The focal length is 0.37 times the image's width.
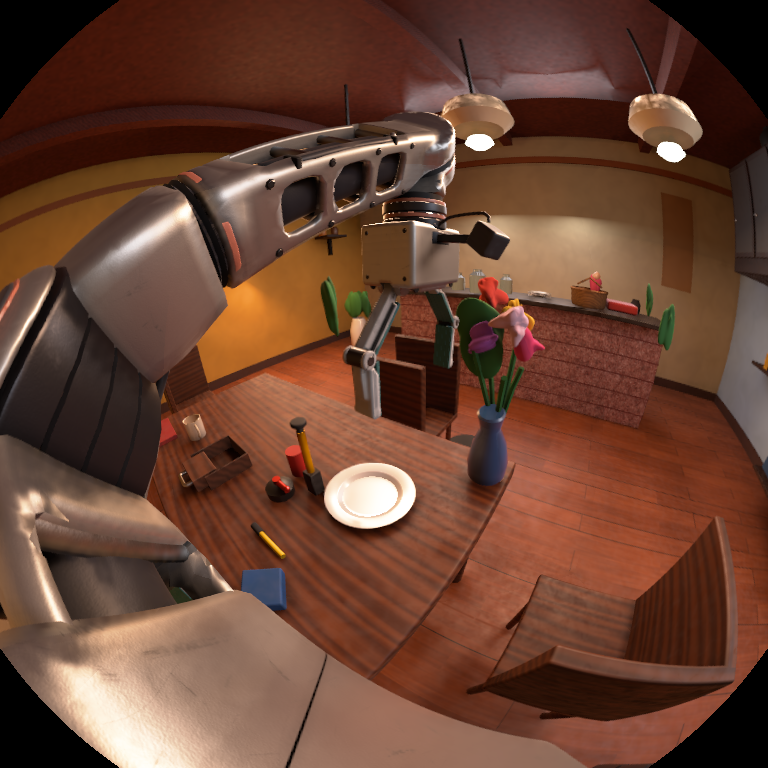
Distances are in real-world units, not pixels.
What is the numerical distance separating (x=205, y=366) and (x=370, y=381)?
393.6 centimetres

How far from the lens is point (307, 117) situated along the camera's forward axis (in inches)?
85.61

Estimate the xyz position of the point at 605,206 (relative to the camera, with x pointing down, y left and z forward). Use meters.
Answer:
(-2.349, -2.931, 2.358)

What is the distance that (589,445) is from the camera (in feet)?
6.289

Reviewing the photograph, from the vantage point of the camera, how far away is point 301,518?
688mm

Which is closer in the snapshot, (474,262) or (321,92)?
(321,92)

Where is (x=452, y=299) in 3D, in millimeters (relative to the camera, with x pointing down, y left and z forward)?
(-899, -729, 2840)

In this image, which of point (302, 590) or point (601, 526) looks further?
point (601, 526)

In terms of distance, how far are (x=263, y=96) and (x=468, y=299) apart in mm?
3126

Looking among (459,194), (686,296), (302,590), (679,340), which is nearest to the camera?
(302,590)

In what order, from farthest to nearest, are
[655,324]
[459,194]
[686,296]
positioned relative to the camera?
[459,194] → [686,296] → [655,324]

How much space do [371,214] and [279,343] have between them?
2.993 meters

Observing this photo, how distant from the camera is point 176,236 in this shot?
0.076m

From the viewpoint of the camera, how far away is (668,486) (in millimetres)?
1266

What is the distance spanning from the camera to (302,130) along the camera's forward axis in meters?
2.284

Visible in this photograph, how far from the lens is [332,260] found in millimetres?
4659

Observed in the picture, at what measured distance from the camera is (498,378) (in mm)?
2840

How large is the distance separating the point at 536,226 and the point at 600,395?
2520mm

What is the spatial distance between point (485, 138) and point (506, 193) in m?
2.529

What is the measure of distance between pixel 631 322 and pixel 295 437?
8.776 ft

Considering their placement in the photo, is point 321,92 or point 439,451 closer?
point 439,451

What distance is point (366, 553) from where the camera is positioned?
58.5 cm

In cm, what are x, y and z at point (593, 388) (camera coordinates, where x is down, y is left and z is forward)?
(4.3, -202.3, 219.0)
